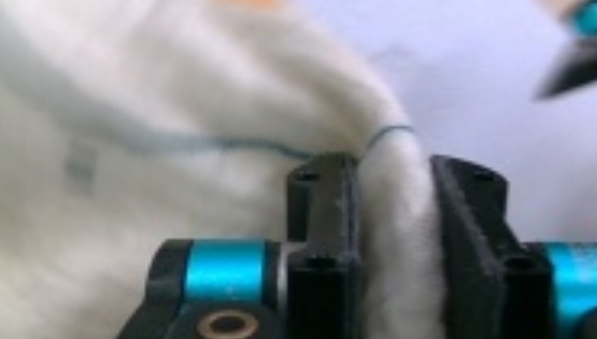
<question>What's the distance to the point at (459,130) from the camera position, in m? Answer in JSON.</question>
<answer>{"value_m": 0.31}</answer>
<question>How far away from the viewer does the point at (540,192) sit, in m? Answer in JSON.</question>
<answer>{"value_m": 0.31}</answer>
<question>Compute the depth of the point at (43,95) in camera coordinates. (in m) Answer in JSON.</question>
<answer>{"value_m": 0.12}</answer>
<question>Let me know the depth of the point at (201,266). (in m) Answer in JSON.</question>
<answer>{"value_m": 0.08}</answer>
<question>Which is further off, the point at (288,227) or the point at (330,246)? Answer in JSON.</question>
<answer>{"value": "point at (288,227)"}</answer>
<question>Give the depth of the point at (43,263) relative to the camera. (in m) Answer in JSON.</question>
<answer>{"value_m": 0.13}</answer>
